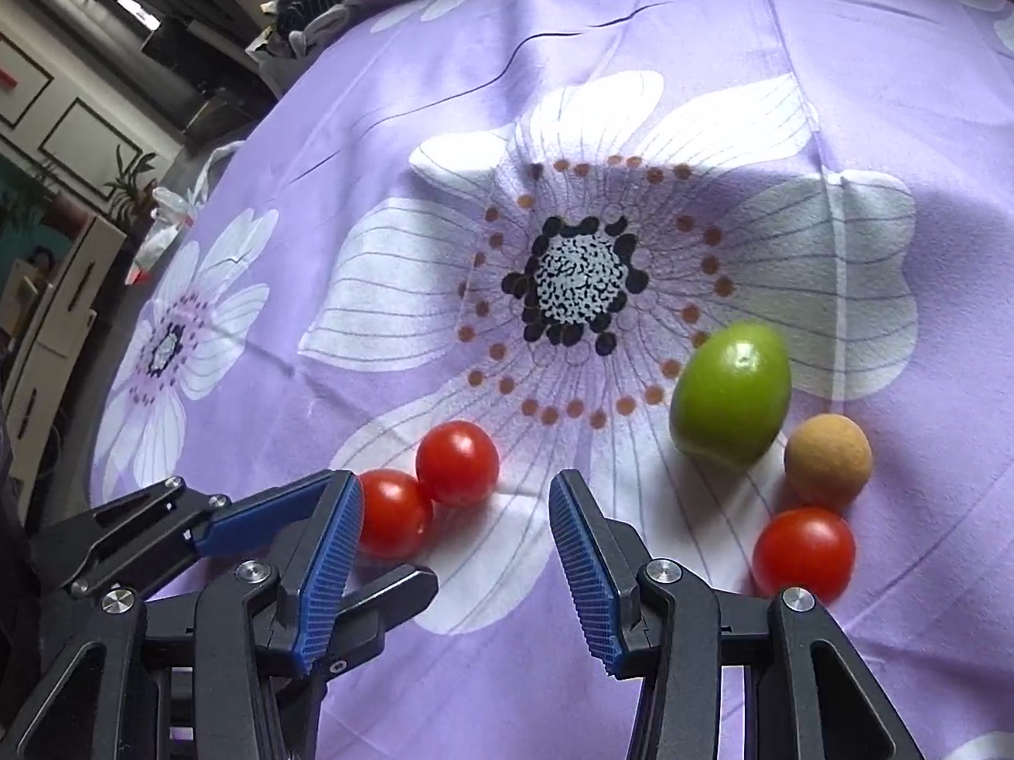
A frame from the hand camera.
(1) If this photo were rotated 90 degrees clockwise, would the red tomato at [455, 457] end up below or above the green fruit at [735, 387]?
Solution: Above
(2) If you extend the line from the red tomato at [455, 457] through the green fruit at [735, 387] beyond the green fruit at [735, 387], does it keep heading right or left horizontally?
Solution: Right
